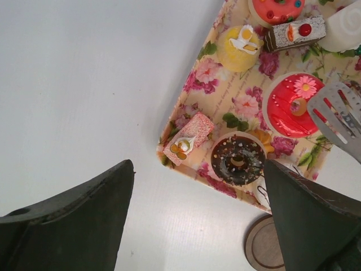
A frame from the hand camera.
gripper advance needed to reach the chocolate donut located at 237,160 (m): 0.081
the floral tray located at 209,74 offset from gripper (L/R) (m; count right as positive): 0.013
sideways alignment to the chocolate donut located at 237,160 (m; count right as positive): 0.045
